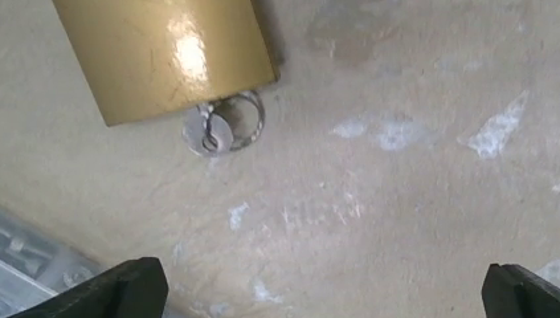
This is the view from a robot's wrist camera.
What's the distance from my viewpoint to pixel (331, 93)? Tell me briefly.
Pixel (331, 93) sits about 21.6 cm away.
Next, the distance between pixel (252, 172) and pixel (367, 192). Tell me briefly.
About 4.7 cm, straight-line.
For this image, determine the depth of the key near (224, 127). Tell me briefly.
Approximately 21.7 cm.
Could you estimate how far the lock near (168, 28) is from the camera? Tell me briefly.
Approximately 20.0 cm.
